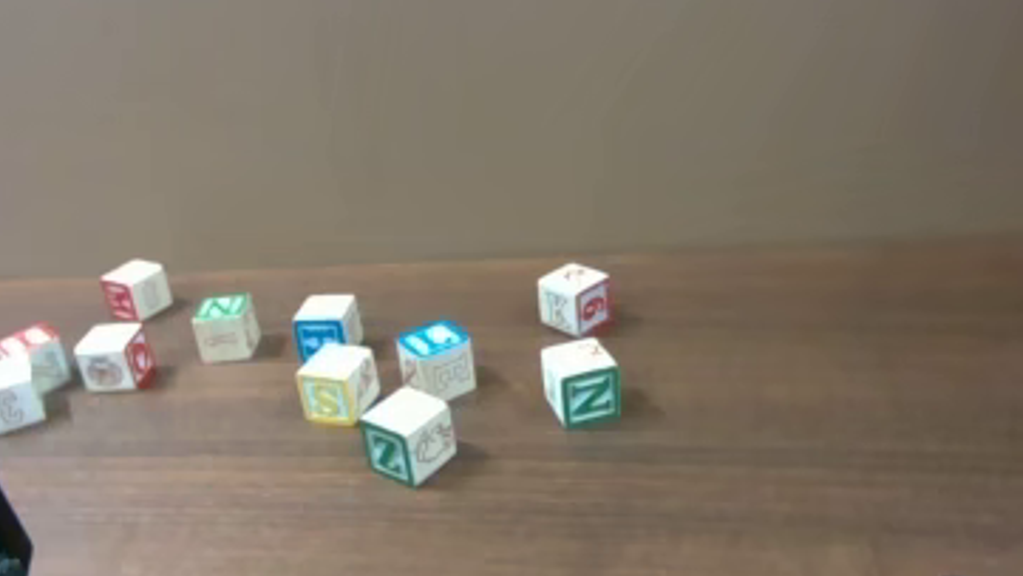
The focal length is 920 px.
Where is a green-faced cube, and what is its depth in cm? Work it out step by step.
Location: (406, 427)
Opposite edges: (369, 464), (449, 411)
Span in the image = √((449 − 369)² + (464 − 411)²) = 96 px
Actual span ≈ 4.5 cm
Depth = focal length × actual span / span in the image = 920 × 4.5 / 96 = 43.1 cm
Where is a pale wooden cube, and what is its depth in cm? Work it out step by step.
Location: (117, 358)
Opposite edges: (75, 357), (151, 357)
Span in the image = 151 − 75 = 76 px
Actual span ≈ 4.2 cm
Depth = focal length × actual span / span in the image = 920 × 4.2 / 76 = 50.8 cm
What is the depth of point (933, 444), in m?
0.41
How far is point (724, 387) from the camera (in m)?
0.47
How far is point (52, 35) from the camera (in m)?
0.63
